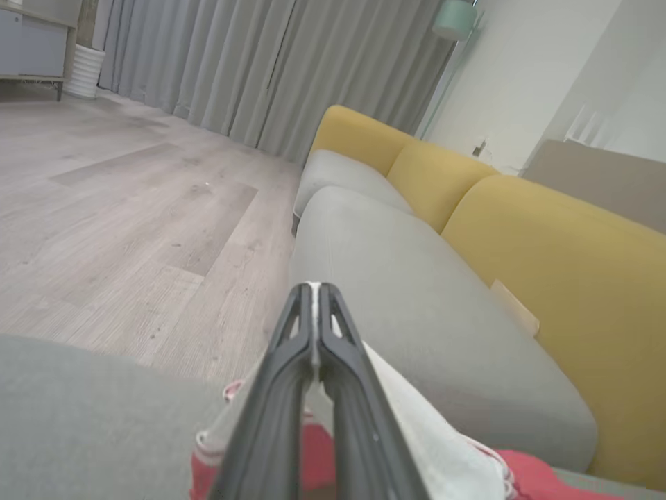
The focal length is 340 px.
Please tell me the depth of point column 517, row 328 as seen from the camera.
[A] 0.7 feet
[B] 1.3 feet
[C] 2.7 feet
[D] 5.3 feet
C
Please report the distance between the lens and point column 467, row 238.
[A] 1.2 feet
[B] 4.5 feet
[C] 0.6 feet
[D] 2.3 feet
B
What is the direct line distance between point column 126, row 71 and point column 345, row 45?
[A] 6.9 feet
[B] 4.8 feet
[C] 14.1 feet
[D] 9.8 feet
A
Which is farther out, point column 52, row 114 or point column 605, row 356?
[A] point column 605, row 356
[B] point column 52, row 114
B
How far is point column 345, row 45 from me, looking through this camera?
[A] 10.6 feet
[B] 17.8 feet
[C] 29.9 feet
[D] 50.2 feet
A
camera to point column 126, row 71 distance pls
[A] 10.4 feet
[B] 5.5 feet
A
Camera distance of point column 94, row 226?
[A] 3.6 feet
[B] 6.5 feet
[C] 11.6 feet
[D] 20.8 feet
A
